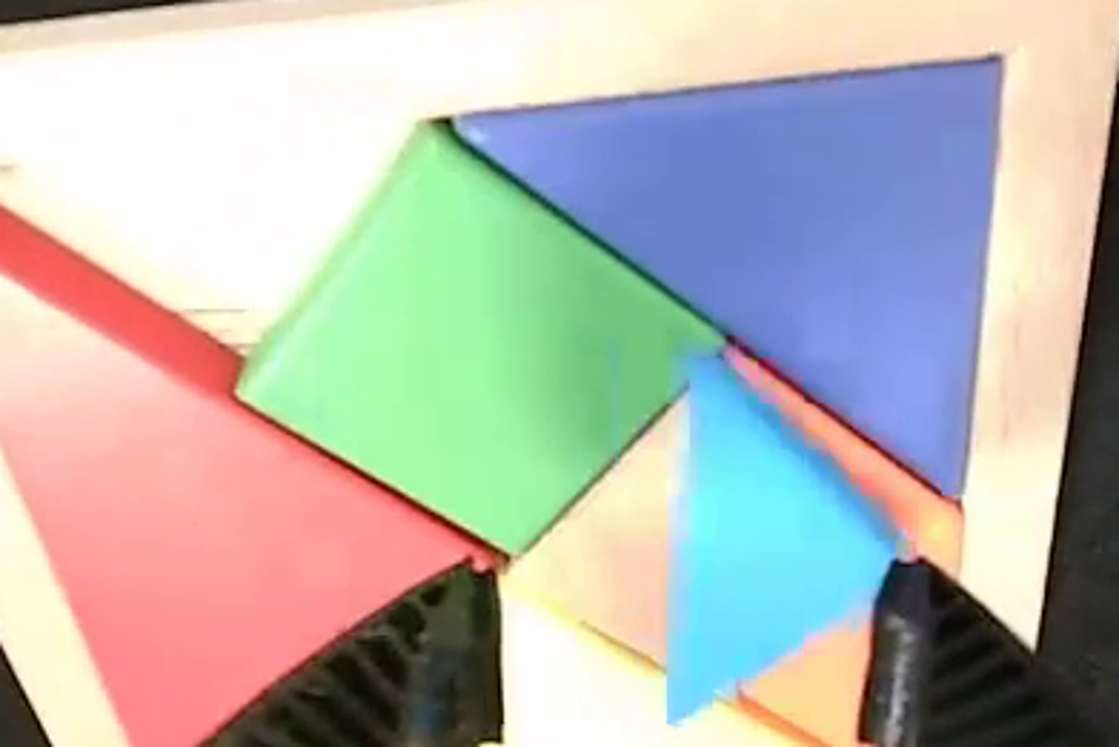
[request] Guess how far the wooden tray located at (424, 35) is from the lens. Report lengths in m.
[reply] 0.118
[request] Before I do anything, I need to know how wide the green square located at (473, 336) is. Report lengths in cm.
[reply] 3.7
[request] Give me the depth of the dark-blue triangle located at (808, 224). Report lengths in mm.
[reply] 128
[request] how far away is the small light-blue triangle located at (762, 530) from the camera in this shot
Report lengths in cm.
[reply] 14.0
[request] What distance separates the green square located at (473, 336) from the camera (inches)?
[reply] 5.2
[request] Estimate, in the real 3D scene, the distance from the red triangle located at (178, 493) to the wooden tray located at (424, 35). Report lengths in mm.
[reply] 59
